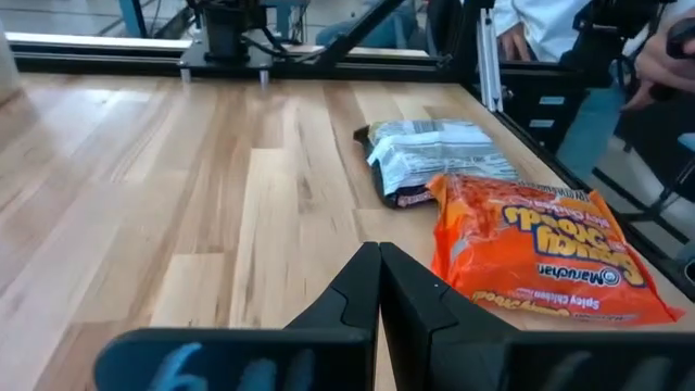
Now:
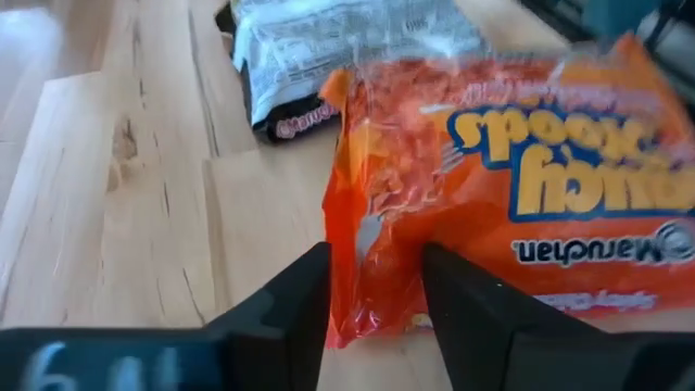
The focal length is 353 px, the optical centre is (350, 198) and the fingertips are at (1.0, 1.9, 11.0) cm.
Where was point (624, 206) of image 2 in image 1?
[586, 256]
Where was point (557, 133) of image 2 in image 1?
[554, 224]
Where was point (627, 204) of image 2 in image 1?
[587, 256]
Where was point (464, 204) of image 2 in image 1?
[510, 242]
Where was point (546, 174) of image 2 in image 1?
[550, 236]
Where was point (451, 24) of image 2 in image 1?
[498, 162]
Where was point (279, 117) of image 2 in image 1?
[400, 194]
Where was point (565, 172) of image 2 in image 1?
[558, 237]
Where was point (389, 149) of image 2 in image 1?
[473, 213]
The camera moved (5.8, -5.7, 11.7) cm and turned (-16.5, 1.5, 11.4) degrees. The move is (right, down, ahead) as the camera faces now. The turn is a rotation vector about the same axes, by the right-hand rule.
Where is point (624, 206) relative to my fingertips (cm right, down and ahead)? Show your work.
In image 1: (586, 256)
Lens distortion: small
With the camera's turn undone = (586, 256) rotated by (16.5, -1.5, -11.4) degrees = (573, 107)
Parallax in y = 107 − 206 = -99 px
Pixels from centre = 107 − 198 = -91 px
Depth = (focal length × move down − pixels from centre × move ahead) ÷ parallax = (353 × (-5.7) − (-91) × 11.7) ÷ (-99) = (-2012.1 − (-1064.7)) ÷ (-99) = -947.4 ÷ (-99) = 9.6 cm
Right of the camera = (x − centre x) × depth ÷ focal length = (624 − 350) × 9.6 ÷ 353 = 7.5 cm
Down from the camera = (y − centre y) × depth ÷ focal length = (206 − 198) × 9.6 ÷ 353 = 0.2 cm
Offset = (right, down, depth) − fingertips = (7.5, 0.2, 9.6) − (1.0, 1.9, 11.0) = (6.5, -1.7, -1.4) cm
Between the fingers? no
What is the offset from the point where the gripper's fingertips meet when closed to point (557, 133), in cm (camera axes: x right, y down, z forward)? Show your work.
In image 1: (554, 224)
Lens distortion: small
With the camera's turn undone = (554, 224) rotated by (16.5, -1.5, -11.4) degrees = (540, 81)
Parallax in y = 81 − 133 = -52 px
Pixels from centre = 81 − 198 = -117 px
Depth = (focal length × move down − pixels from centre × move ahead) ÷ parallax = (353 × (-5.7) − (-117) × 11.7) ÷ (-52) = (-2012.1 − (-1368.9)) ÷ (-52) = -643.2 ÷ (-52) = 12.4 cm
Right of the camera = (x − centre x) × depth ÷ focal length = (557 − 350) × 12.4 ÷ 353 = 7.3 cm
Down from the camera = (y − centre y) × depth ÷ focal length = (133 − 198) × 12.4 ÷ 353 = -2.3 cm
Offset = (right, down, depth) − fingertips = (7.3, -2.3, 12.4) − (1.0, 1.9, 11.0) = (6.3, -4.2, 1.4) cm
Between the fingers? no
